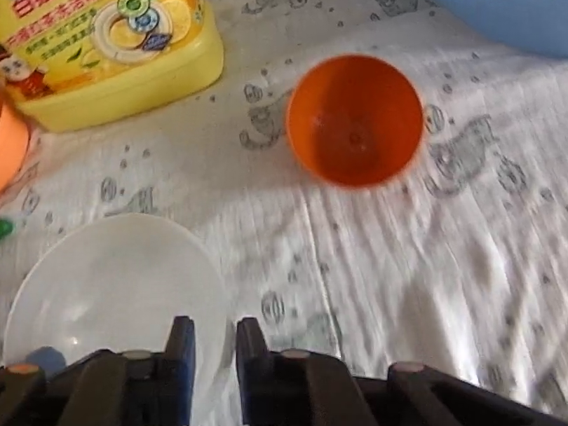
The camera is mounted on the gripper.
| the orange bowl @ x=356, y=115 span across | 6.5 cm |
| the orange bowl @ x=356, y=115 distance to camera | 25.4 cm |
